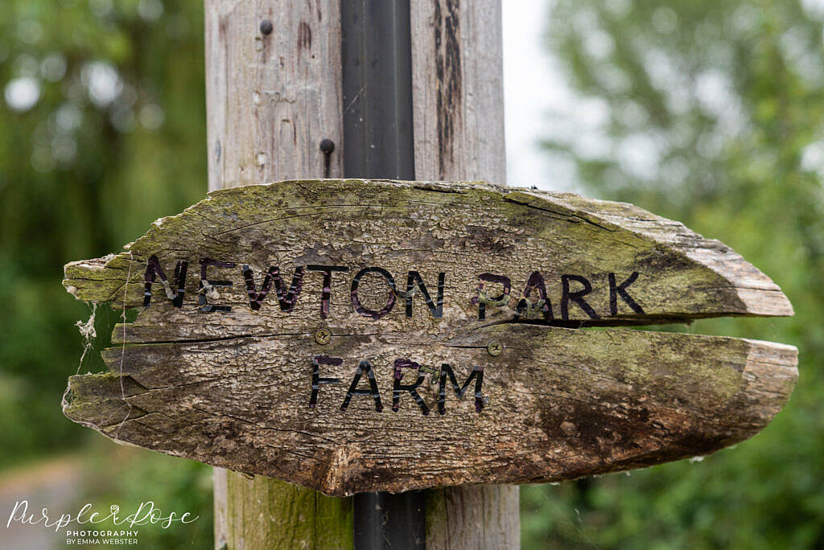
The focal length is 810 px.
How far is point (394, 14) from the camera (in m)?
0.544
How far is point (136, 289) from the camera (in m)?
0.460
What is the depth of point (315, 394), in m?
0.476
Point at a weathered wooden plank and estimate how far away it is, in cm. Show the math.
Position in the image: (471, 437)
Opposite edges: (70, 412), (787, 398)
Size in pixels = √((787 - 70)² + (412 - 398)²) = 717 px
Actual size ≈ 42.0 cm
Depth = focal length × actual size / size in pixels = 810 × 42.0 / 717 = 47.4 cm
